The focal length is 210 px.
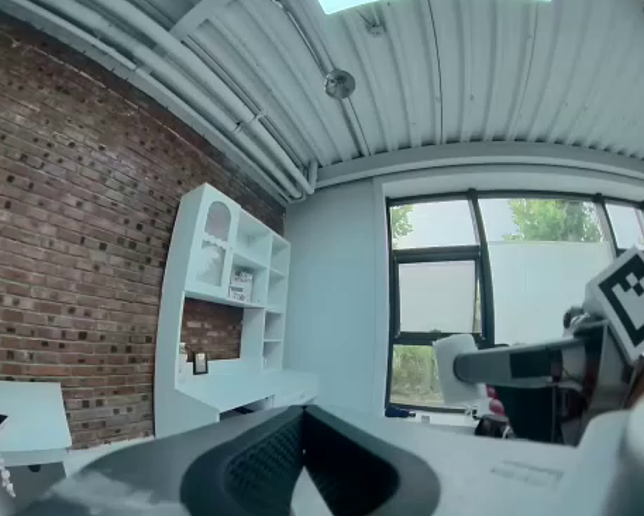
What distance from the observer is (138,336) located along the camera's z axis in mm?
878

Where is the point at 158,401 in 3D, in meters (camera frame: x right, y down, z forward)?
(-0.892, 0.760, 0.788)

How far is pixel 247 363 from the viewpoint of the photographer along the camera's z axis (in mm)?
1442

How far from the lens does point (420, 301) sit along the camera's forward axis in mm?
2050

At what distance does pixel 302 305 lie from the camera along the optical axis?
2057 mm

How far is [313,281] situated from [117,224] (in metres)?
1.672

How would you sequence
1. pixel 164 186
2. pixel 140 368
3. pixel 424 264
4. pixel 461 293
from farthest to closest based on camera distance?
pixel 424 264 → pixel 461 293 → pixel 164 186 → pixel 140 368

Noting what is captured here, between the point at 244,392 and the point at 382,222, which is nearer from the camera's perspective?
the point at 244,392

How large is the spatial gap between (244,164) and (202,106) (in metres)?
0.727

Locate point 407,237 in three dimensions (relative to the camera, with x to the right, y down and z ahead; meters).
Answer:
(0.930, -0.235, 2.276)

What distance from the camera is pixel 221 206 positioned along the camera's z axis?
1251 millimetres

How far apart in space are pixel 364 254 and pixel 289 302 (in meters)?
0.886

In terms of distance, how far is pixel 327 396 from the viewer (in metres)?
1.640

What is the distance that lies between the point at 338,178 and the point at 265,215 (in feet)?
2.947

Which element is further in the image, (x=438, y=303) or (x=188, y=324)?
(x=438, y=303)

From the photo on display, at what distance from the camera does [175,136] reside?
1269 millimetres

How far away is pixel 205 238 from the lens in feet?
3.580

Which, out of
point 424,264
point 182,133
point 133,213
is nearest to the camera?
point 133,213

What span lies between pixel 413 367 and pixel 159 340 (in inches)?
84.03

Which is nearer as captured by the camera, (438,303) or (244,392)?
(244,392)

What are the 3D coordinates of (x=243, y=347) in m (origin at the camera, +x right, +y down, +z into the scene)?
(-0.622, 0.702, 1.497)

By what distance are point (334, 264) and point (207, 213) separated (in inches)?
50.65

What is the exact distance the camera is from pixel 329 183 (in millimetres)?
2420
